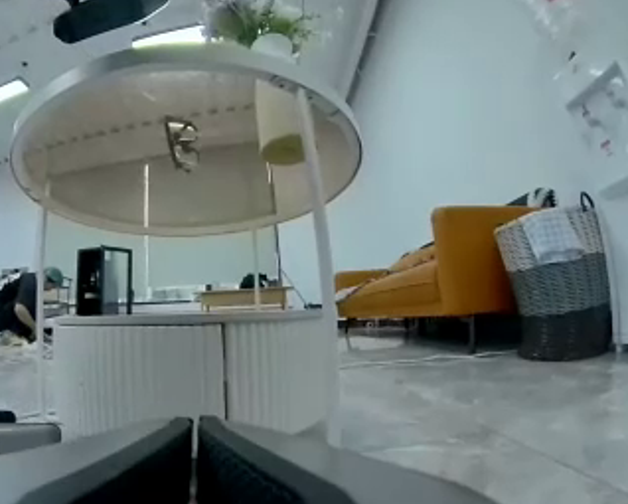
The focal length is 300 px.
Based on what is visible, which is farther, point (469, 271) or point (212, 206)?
point (469, 271)

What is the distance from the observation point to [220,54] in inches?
9.43

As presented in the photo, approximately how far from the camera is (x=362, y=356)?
1.274m

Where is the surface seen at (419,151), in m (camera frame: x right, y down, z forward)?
(0.842, -0.769, 2.392)

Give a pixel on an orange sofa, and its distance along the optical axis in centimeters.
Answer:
(439, 291), 116.8 centimeters

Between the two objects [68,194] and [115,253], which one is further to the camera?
[115,253]

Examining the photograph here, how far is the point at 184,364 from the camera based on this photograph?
0.865 feet

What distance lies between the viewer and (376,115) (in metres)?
3.040

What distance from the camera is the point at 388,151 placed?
290.8 centimetres

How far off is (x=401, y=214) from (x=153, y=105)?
2.677 meters

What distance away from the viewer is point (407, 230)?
269.6cm

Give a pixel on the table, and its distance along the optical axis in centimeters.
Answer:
[192,366], 26.6 centimeters

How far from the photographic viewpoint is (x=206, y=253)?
11.322ft

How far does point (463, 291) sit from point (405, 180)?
175.1cm

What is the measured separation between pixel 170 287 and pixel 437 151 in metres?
3.056

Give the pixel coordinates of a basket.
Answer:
(553, 277)

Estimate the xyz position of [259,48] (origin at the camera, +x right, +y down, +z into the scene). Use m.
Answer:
(-0.073, -0.363, 0.482)

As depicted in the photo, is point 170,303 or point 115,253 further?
point 170,303

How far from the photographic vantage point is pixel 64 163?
32.9 cm

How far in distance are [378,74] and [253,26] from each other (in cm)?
277.1
